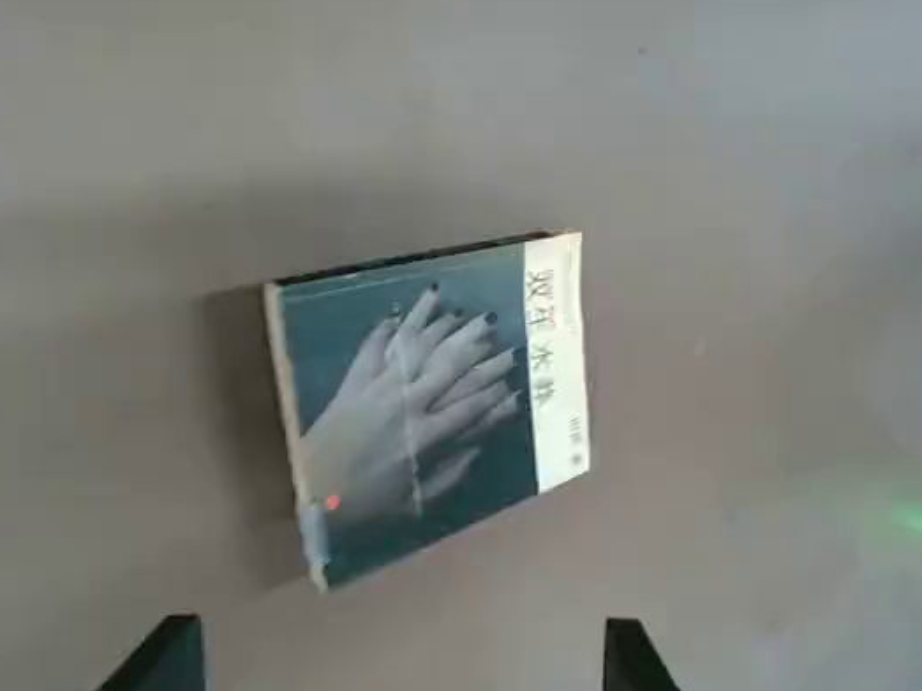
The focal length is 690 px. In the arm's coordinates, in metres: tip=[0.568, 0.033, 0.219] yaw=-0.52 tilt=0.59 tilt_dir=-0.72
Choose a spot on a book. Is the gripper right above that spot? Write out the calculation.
Book: pixel (425, 404)
Spot straight below the gripper: (188, 420)
Gap right in the picture ≈ 0.122 m
Gap up in the picture ≈ -0.003 m
Picture right, in the arm's axes = (cos(yaw), sin(yaw)) = (cos(-0.52), sin(-0.52)) = (0.868, -0.497)
Picture up, in the arm's axes = (-sin(yaw), cos(yaw)) = (0.497, 0.868)
Move = gap right × picture right + gap up × picture up = 0.122 × (0.868, -0.497) + (-0.003) × (0.497, 0.868) = (0.104, -0.063) m
Target = tip + move = (0.568, 0.033) + (0.104, -0.063) = (0.672, -0.030) m
Distance to move = √(0.104² + (-0.063)²) = 0.122 m
Lined up (within 0.02 m)? 0.122 ≥ 0.02, so no
